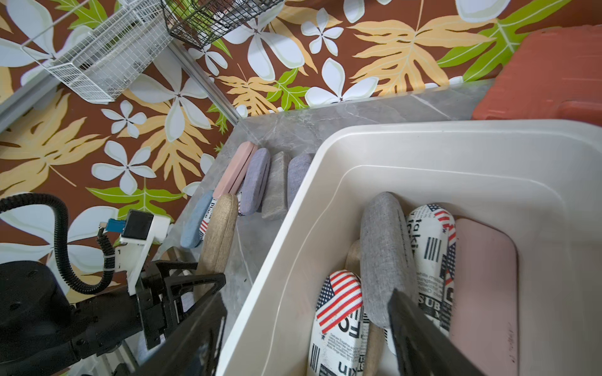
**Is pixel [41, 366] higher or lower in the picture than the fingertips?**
Lower

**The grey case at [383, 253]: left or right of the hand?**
Right

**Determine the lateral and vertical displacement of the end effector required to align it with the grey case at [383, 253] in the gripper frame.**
Right by 3.5 inches and down by 2.8 inches

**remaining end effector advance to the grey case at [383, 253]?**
4.4 inches

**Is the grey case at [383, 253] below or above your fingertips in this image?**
Above

